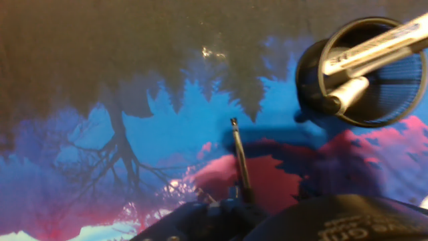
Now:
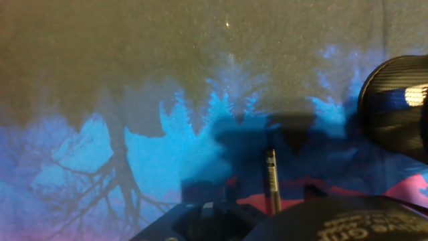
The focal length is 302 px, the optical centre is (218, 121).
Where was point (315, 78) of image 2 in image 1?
[262, 62]
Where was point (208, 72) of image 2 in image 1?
[181, 64]
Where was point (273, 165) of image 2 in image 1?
[237, 130]
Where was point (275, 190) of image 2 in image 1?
[240, 150]
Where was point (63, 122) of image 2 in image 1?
[75, 112]
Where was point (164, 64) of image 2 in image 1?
[147, 61]
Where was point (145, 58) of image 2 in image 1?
[133, 58]
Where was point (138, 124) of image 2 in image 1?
[132, 108]
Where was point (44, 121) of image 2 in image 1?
[60, 112]
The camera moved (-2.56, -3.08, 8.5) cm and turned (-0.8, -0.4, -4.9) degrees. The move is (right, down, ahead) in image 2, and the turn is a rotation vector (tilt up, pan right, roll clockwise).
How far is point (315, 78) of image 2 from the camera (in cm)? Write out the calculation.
Match in image 1: (262, 62)
Lens distortion: small
Without the rotation = (262, 62) rotated by (0.8, 0.4, 4.9) degrees = (269, 62)
Disparity in x = 269 - 315 = -46 px
Pixels from centre = 269 - 218 = 51 px
Depth = (focal length * move right - pixels from centre * move ahead) / disparity = (302 * (-2.56) - 51 * 8.5) / (-46) = (-773.12 - 433.5) / (-46) = -1206.62 / (-46) = 26.2 cm
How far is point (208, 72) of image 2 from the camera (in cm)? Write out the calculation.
Match in image 1: (181, 64)
Lens distortion: small
Without the rotation = (181, 64) rotated by (0.8, 0.4, 4.9) degrees = (188, 57)
Disparity in x = 188 - 208 = -20 px
Pixels from centre = 188 - 218 = -30 px
Depth = (focal length * move right - pixels from centre * move ahead) / disparity = (302 * (-2.56) - (-30) * 8.5) / (-20) = (-773.12 - (-255)) / (-20) = -518.12 / (-20) = 25.9 cm
